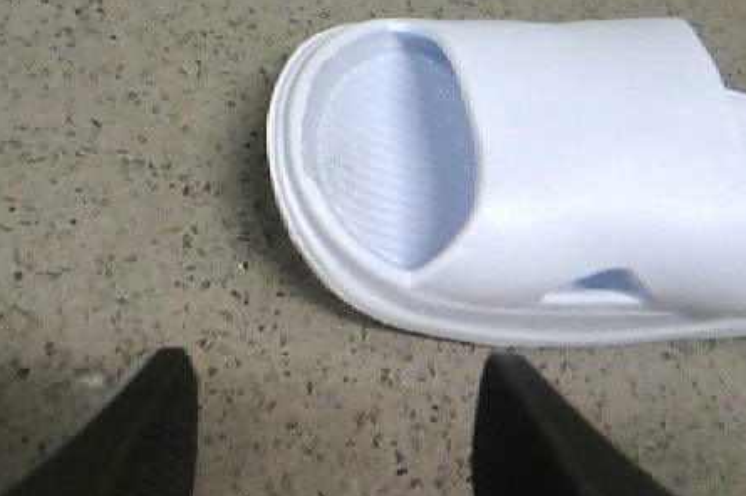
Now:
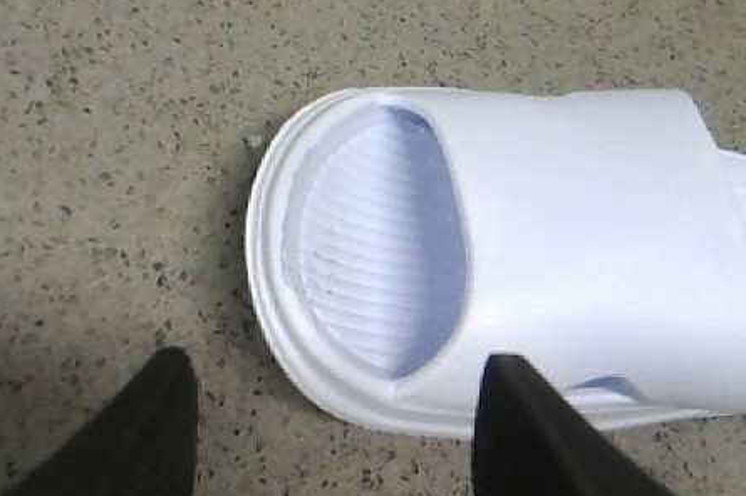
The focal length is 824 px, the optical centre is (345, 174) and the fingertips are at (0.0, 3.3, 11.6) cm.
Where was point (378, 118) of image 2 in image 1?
[388, 45]
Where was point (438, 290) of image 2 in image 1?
[449, 201]
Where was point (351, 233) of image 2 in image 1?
[365, 147]
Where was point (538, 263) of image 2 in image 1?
[545, 165]
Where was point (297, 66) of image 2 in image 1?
[310, 7]
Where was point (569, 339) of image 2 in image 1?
[574, 233]
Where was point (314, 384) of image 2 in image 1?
[336, 273]
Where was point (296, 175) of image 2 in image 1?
[312, 82]
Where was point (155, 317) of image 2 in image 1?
[182, 222]
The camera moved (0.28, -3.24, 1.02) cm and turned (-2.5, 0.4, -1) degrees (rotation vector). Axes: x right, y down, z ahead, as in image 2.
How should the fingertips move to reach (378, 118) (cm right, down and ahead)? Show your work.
In image 1: (388, 45)
Lens distortion: small
Without the rotation = (388, 45) rotated by (2.5, -0.4, 1) degrees = (385, 9)
Parallax in y = 9 − 118 = -109 px
Pixels from centre = 9 − 174 = -165 px
Depth = (focal length × move down − pixels from centre × move ahead) ÷ parallax = (824 × (-3.24) − (-165) × 1.02) ÷ (-109) = (-2669.76 − (-168.3)) ÷ (-109) = -2501.46 ÷ (-109) = 22.9 cm
Right of the camera = (x − centre x) × depth ÷ focal length = (378 − 345) × 22.9 ÷ 824 = 0.9 cm
Down from the camera = (y − centre y) × depth ÷ focal length = (118 − 174) × 22.9 ÷ 824 = -1.6 cm
From the fingertips = (right, down, depth) − fingertips = (0.9, -1.6, 22.9) − (0.0, 3.3, 11.6) = (0.9, -4.9, 11.3) cm
Between the fingers? no
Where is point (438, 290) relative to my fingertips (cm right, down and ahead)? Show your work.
In image 1: (449, 201)
Lens distortion: small
Without the rotation = (449, 201) rotated by (2.5, -0.4, 1) degrees = (443, 167)
Parallax in y = 167 − 290 = -123 px
Pixels from centre = 167 − 174 = -7 px
Depth = (focal length × move down − pixels from centre × move ahead) ÷ parallax = (824 × (-3.24) − (-7) × 1.02) ÷ (-123) = (-2669.76 − (-7.14)) ÷ (-123) = -2662.62 ÷ (-123) = 21.6 cm
Right of the camera = (x − centre x) × depth ÷ focal length = (438 − 345) × 21.6 ÷ 824 = 2.4 cm
Down from the camera = (y − centre y) × depth ÷ focal length = (290 − 174) × 21.6 ÷ 824 = 3.0 cm
From the fingertips = (right, down, depth) − fingertips = (2.4, 3.0, 21.6) − (0.0, 3.3, 11.6) = (2.4, -0.3, 10.0) cm
Between the fingers? no
